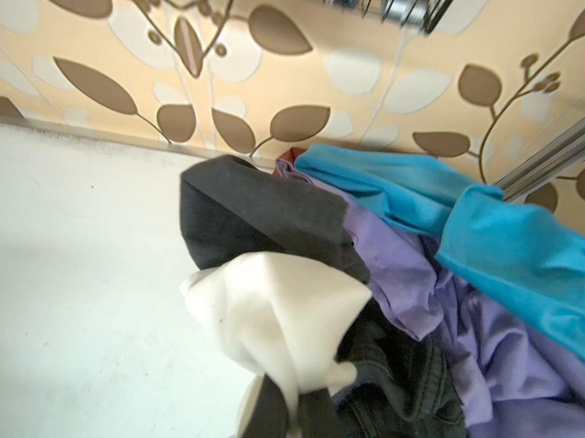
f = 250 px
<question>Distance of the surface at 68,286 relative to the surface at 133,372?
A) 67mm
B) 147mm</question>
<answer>B)</answer>
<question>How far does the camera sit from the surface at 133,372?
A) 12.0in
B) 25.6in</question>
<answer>A)</answer>
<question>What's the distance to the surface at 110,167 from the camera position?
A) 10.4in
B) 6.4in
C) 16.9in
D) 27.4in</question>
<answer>C)</answer>
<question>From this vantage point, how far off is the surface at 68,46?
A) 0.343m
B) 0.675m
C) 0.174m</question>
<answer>A)</answer>
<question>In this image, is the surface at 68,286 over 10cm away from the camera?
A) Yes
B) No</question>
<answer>A)</answer>
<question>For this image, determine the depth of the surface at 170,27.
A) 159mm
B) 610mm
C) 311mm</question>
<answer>C)</answer>
